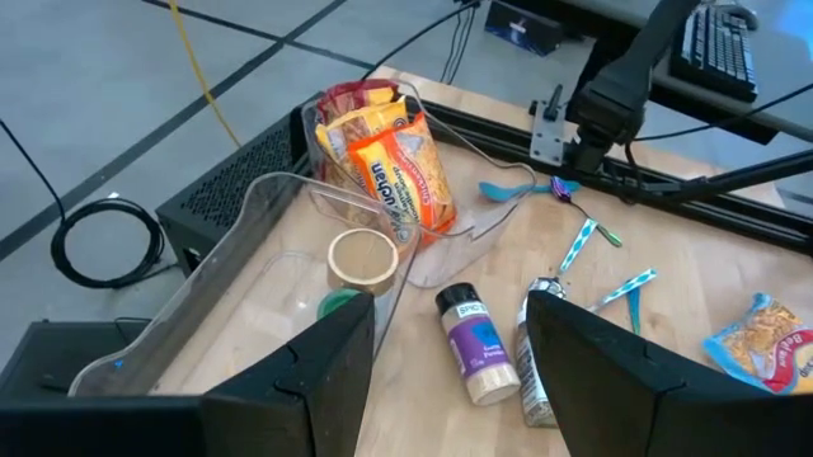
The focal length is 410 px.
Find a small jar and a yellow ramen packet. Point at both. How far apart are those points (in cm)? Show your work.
Small jar: pixel (484, 363), depth ≈ 36.6 cm
Yellow ramen packet: pixel (394, 158), depth ≈ 45.8 cm
Difference in the image plane ≈ 21.7 cm
Depth difference = 45.8 - 36.6 = 9.2 cm
Total distance = √(difference in the image plane² + depth difference²) = √(21.7² + 9.2²) = 23.6 cm
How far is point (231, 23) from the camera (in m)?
2.545
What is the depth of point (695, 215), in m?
0.614
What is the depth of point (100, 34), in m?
2.255
